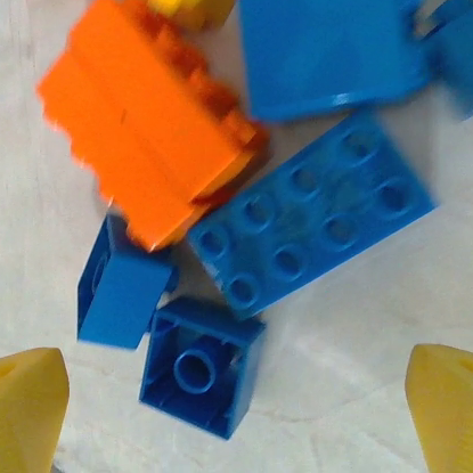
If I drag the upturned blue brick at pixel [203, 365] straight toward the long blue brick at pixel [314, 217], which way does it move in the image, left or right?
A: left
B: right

B: right

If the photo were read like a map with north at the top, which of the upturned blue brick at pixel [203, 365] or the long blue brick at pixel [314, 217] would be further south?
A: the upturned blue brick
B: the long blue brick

A: the upturned blue brick

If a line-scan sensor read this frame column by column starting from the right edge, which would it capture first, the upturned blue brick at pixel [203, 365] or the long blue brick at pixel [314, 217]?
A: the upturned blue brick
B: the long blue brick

B: the long blue brick

